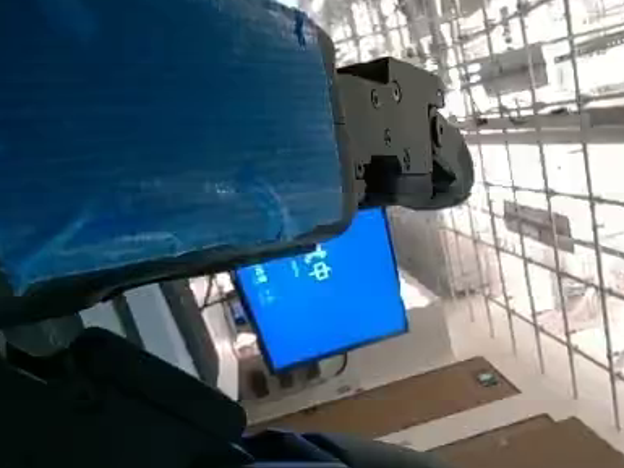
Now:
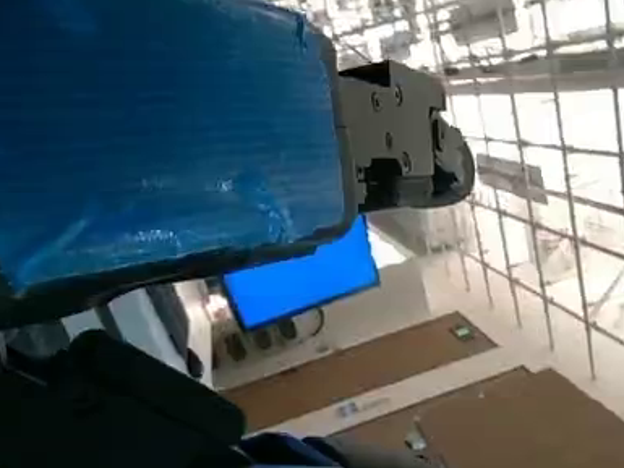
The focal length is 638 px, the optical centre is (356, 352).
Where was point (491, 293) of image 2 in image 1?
[515, 340]
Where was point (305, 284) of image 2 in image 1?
[335, 327]
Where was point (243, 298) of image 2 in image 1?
[272, 339]
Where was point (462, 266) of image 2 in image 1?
[487, 311]
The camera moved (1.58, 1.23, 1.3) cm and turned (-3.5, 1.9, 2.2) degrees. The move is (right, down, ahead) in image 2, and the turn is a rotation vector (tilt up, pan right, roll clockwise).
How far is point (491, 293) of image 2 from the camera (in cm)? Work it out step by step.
Match in image 1: (515, 340)
Lens distortion: small
Corrected for the turn = (515, 340) rotated by (3.5, -1.9, -2.2) degrees = (492, 295)
Disparity in y = 295 - 293 = 2 px, too small to triangulate
Depth by eye ≈ 533.9 cm
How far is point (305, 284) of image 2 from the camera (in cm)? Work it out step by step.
Match in image 1: (335, 327)
Lens distortion: small
Corrected for the turn = (335, 327) rotated by (3.5, -1.9, -2.2) degrees = (312, 289)
Disparity in x = 312 - 305 = 7 px, too small to triangulate
Depth by eye ≈ 149.9 cm
